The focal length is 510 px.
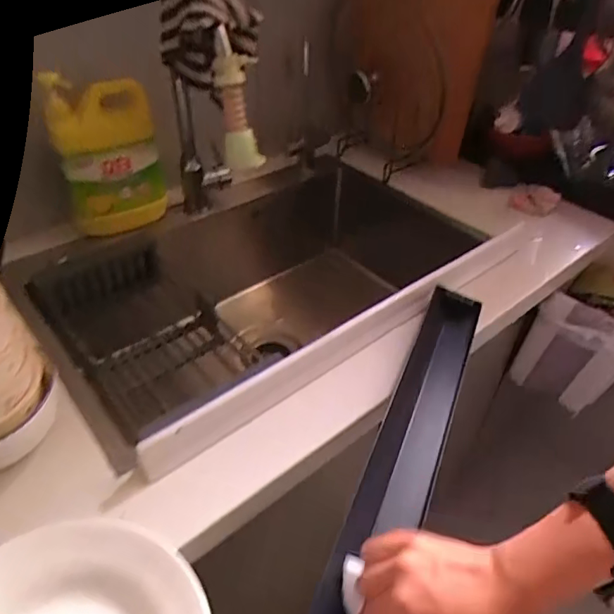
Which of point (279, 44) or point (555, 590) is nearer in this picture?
point (555, 590)

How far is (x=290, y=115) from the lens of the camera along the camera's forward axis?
1.180 meters

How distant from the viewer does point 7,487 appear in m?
0.502

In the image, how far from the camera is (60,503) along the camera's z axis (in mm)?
524

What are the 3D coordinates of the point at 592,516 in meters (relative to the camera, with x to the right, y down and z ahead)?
(0.187, 0.137, 0.335)

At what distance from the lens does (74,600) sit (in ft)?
1.293

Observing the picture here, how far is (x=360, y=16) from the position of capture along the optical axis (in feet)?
2.358

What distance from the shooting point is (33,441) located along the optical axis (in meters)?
0.504

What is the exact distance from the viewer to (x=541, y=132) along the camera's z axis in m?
0.944

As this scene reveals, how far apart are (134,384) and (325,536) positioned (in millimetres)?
381

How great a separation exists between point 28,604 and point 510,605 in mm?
352

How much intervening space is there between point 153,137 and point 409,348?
0.501m

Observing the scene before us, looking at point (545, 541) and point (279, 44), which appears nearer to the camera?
point (545, 541)

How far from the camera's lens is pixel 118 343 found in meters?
0.842

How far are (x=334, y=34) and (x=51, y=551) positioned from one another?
0.790 m

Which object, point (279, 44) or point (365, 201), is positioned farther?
point (365, 201)

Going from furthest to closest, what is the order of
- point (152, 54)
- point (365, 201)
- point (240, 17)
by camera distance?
1. point (365, 201)
2. point (152, 54)
3. point (240, 17)

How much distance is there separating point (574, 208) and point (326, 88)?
20.09 inches

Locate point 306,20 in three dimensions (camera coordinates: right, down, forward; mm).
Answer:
(-1, -470, 838)

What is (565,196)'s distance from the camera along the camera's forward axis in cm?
85.7

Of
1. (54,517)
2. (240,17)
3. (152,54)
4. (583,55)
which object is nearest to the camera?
(54,517)

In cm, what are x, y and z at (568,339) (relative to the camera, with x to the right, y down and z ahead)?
(41.3, 5.2, 80.8)

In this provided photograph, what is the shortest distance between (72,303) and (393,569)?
0.645 meters
